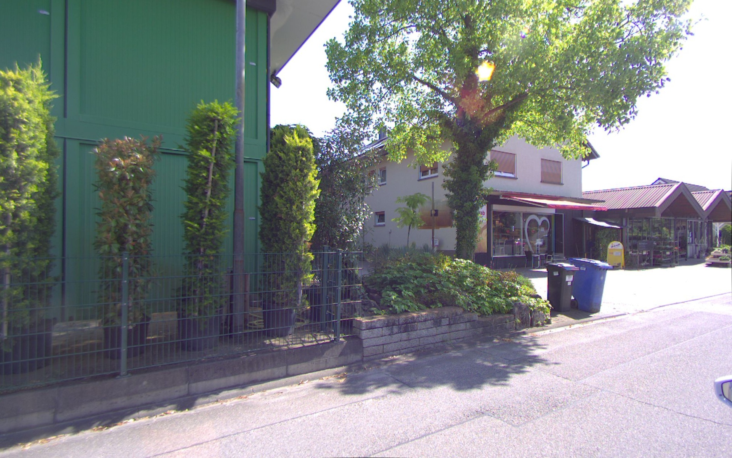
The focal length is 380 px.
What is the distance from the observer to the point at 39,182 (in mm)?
3468

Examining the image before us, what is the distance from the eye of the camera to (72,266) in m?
5.58

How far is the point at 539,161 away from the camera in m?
20.7

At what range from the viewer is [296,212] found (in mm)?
4291

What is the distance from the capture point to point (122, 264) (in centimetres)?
347

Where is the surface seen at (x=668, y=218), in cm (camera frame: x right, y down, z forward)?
(2012, -82, 2515)

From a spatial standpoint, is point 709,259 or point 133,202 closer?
point 133,202

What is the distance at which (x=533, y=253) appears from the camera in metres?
20.5

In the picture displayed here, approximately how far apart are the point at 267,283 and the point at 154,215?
9.03 ft

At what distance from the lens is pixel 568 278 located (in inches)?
316

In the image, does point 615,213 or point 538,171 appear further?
point 615,213

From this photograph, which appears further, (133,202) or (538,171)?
(538,171)

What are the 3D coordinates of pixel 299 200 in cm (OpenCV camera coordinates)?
(-80, -35, 433)

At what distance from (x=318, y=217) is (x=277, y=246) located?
113 cm

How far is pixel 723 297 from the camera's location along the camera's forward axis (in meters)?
9.82

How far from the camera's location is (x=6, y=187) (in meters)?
3.06

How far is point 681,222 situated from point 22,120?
3343 centimetres

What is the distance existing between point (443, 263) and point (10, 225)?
6.10 metres

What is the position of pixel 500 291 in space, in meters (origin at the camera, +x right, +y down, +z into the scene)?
(2.51, 1.09, 7.16)

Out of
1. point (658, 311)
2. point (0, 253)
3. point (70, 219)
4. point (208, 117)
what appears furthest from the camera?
point (658, 311)

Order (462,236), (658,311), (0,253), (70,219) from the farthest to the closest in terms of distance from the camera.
(462,236)
(658,311)
(70,219)
(0,253)

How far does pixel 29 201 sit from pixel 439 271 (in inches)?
216

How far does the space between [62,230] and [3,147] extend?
295 cm
